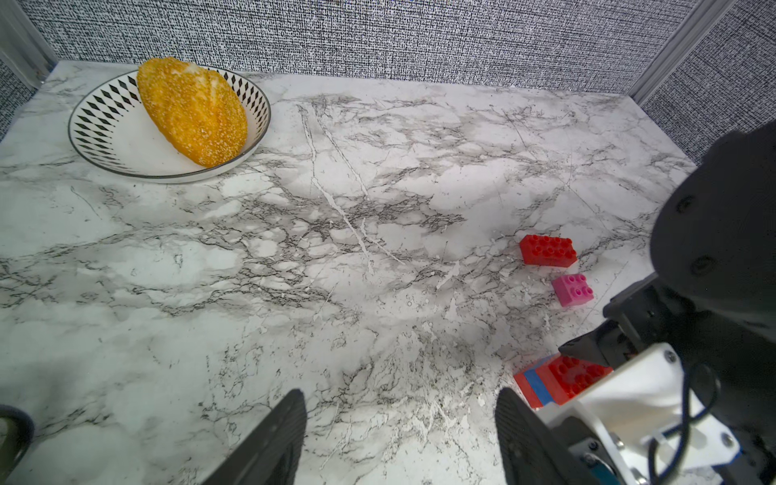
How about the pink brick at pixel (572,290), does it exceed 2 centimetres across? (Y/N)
Y
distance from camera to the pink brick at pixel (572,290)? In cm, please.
~31.2 centimetres
